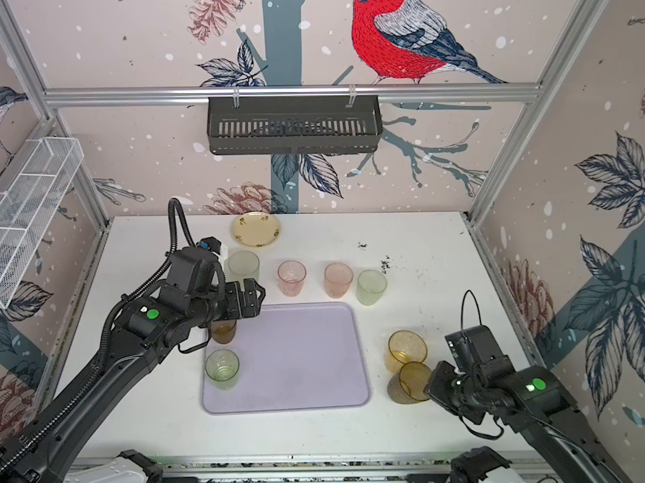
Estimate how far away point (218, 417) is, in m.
0.84
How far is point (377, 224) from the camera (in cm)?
121.2
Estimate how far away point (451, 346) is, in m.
0.62
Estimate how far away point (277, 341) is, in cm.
95.3
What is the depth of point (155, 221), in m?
1.23
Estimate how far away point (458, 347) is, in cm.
60.7
